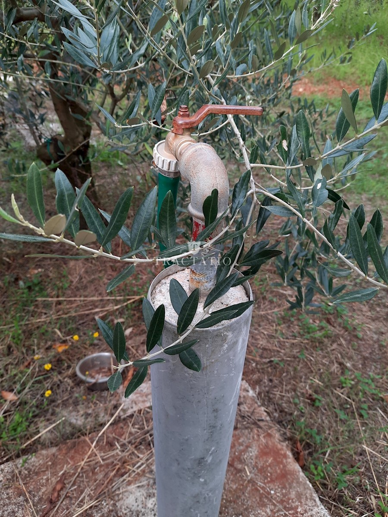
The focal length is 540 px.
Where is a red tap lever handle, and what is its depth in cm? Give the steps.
Position in the image: (205, 111)
Endpoints: (172, 121), (262, 108)
Apparent size = sqrt((262 - 172)^2 + (121 - 108)^2) = 91 px
True size: about 9.5 cm
Depth = focal length * true size / apparent size = 540 * 9.5 / 91 = 56.4 cm
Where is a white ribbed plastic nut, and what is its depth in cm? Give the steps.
Position in the image: (163, 158)
Endpoints: (154, 144), (173, 171)
Apparent size = sqrt((173 - 154)^2 + (171 - 144)^2) = 33 px
True size: about 3.7 cm
Depth = focal length * true size / apparent size = 540 * 3.7 / 33 = 60.5 cm
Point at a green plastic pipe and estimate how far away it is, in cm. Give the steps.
Position in the image: (162, 193)
Endpoints: (164, 266), (167, 176)
Apparent size = sqrt((167 - 164)^2 + (266 - 176)^2) = 90 px
True size: about 10.6 cm
Depth = focal length * true size / apparent size = 540 * 10.6 / 90 = 63.6 cm
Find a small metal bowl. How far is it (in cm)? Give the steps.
Position in the image: (93, 368)
Endpoints: (83, 381), (113, 355)
Apparent size = sqrt((113 - 83)^2 + (381 - 355)^2) = 40 px
True size: about 9.3 cm
Depth = focal length * true size / apparent size = 540 * 9.3 / 40 = 125.5 cm
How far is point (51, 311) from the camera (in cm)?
143.8
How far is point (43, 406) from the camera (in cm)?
117.5
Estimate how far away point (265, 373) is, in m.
1.293
